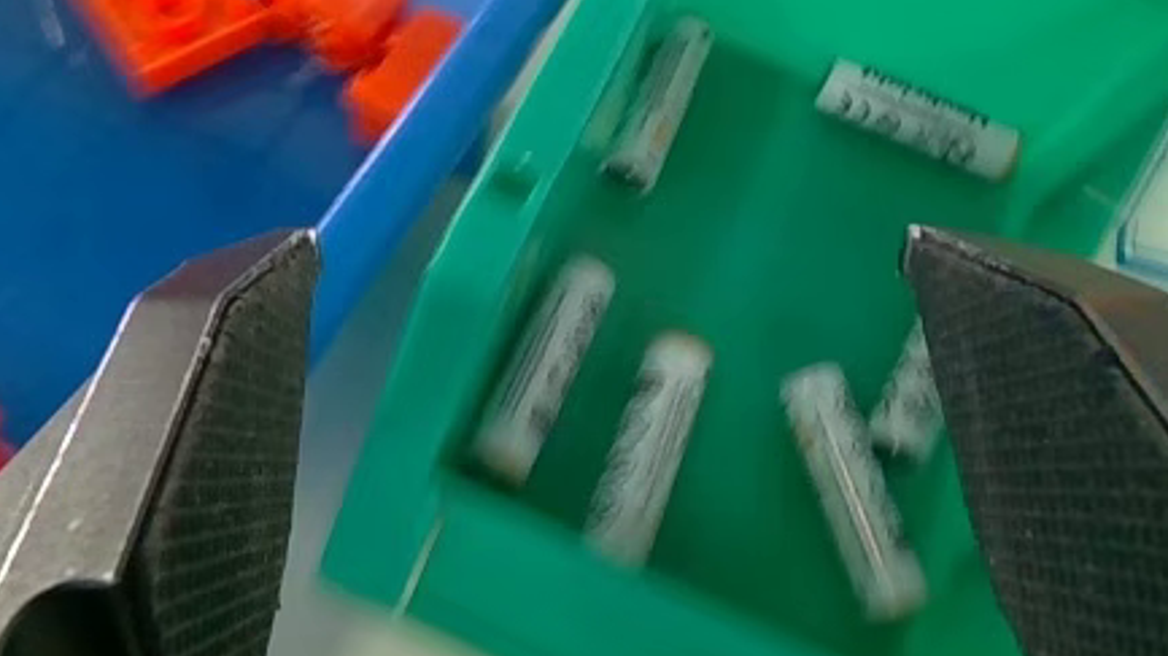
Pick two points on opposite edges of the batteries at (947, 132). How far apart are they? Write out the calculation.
True size ≈ 4.8 cm
Edges: (825, 82), (1014, 160)
Apparent size = √((1014 - 825)² + (160 - 82)²) = 204 px
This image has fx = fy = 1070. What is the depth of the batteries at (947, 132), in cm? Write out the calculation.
Distance = focal length · true size / apparent size = 1070 · 4.8 / 204 = 25.2 cm
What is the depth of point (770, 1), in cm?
26.0
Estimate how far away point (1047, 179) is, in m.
0.247
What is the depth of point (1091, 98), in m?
0.235
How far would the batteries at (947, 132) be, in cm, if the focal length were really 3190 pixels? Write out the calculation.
Distance = focal length · true size / apparent size = 3190 · 4.8 / 204 = 75.1 cm
